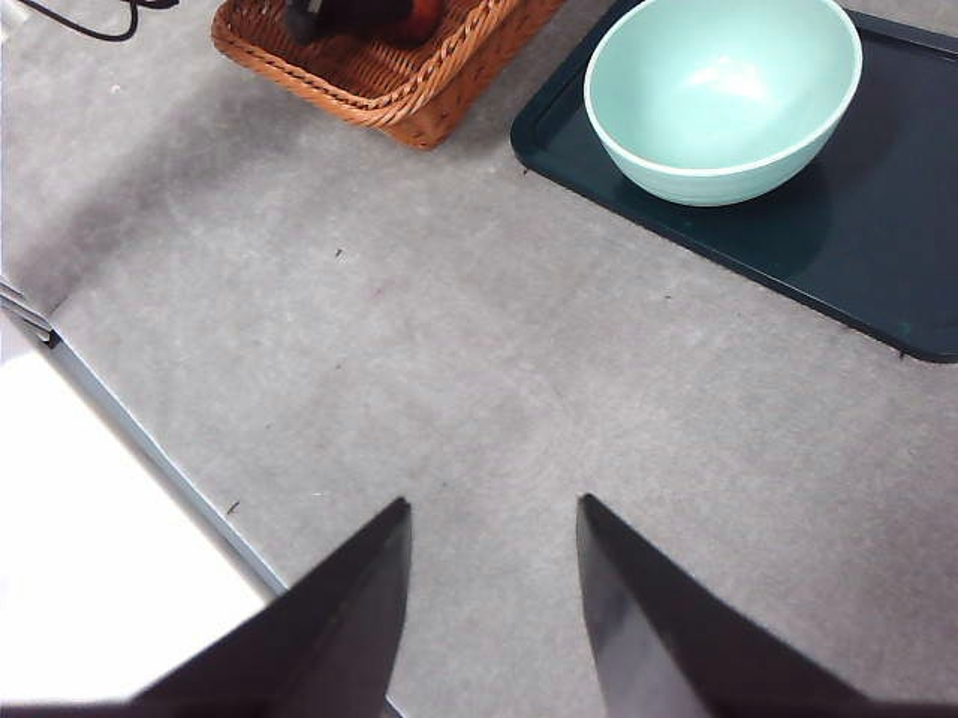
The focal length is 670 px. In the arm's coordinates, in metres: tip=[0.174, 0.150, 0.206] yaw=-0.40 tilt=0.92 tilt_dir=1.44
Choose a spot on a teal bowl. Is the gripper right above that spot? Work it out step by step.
Teal bowl: pixel (716, 96)
Spot straight below the gripper: (635, 637)
Error right in the picture ≈ 0.071 m
Error up in the picture ≈ 0.264 m
Picture right, in the arm's axes = (cos(yaw), sin(yaw)) = (cos(-0.40), sin(-0.40)) = (0.921, -0.389)
Picture up, in the arm's axes = (-sin(yaw), cos(yaw)) = (0.389, 0.921)
Move = error right × picture right + error up × picture up = 0.071 × (0.921, -0.389) + 0.264 × (0.389, 0.921) = (0.168, 0.216) m
New position = tip + move = (0.174, 0.150) + (0.168, 0.216) = (0.342, 0.366) m
Distance to move = √(0.168² + 0.216²) = 0.274 m
Lined up (within 0.02 m)? 0.274 ≥ 0.02, so no
